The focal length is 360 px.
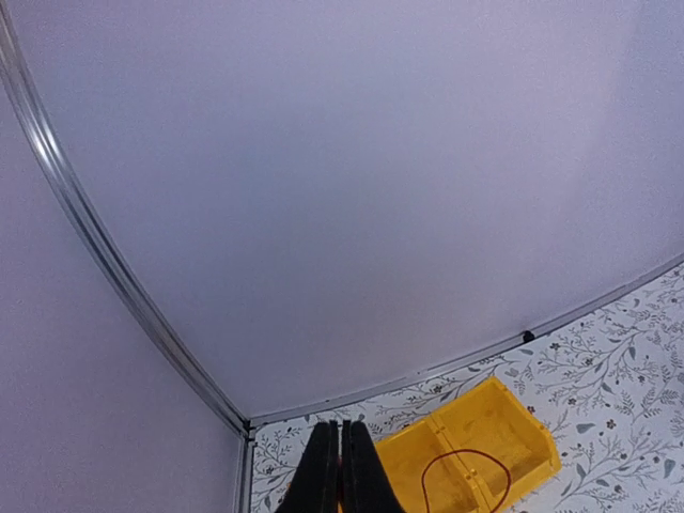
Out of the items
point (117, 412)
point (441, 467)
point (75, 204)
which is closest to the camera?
point (117, 412)

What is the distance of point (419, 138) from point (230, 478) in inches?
27.16

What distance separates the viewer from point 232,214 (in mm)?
493

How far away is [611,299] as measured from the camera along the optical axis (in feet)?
1.990

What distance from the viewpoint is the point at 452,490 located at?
0.442 metres

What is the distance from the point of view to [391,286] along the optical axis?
573 millimetres

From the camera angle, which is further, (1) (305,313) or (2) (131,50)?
(1) (305,313)

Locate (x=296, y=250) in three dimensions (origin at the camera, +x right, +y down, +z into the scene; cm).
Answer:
(-6.1, -0.1, 52.8)

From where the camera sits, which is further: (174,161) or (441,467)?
(441,467)

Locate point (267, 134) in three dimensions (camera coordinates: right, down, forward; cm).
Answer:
(-9.1, -15.0, 44.4)

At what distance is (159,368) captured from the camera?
0.548m

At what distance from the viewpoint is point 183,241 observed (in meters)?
0.505

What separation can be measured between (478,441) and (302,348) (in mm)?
337

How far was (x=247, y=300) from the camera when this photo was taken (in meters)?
0.564

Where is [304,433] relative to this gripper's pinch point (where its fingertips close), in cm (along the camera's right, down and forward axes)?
(-6.6, 29.0, 53.2)

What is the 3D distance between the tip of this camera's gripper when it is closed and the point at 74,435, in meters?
0.429

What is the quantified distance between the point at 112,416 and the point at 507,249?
2.134 ft

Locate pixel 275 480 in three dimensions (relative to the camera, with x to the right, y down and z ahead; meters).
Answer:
(-0.112, 0.405, 0.552)

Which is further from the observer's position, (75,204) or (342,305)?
(342,305)

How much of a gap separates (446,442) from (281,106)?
0.501m

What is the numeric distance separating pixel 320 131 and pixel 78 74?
0.353 meters

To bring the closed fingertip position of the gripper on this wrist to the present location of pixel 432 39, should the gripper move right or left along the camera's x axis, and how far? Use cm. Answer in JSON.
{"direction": "right", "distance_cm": 11.8}

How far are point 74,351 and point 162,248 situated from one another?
203 mm

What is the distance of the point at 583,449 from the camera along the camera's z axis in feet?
1.337

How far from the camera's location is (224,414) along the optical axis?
0.666 m

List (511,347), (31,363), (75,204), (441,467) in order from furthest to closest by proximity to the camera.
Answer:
(511,347)
(441,467)
(75,204)
(31,363)

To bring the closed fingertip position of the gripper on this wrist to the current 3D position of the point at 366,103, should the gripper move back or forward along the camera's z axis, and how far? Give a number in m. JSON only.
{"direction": "forward", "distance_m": 0.341}
